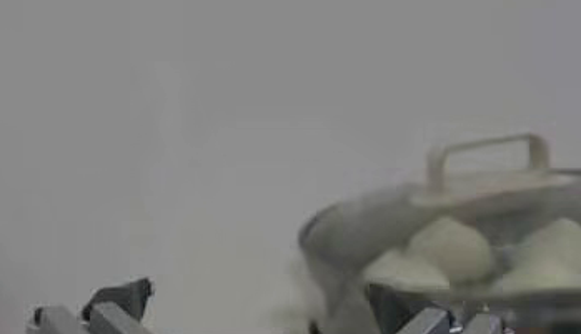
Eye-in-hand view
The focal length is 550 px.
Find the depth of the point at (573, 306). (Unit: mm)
289 mm
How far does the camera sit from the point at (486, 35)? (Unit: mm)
728 mm
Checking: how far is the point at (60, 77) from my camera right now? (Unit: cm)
68.6 cm
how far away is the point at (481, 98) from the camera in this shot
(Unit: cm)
73.9 cm
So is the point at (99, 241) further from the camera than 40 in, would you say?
No
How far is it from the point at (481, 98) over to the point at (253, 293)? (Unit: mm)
398 mm
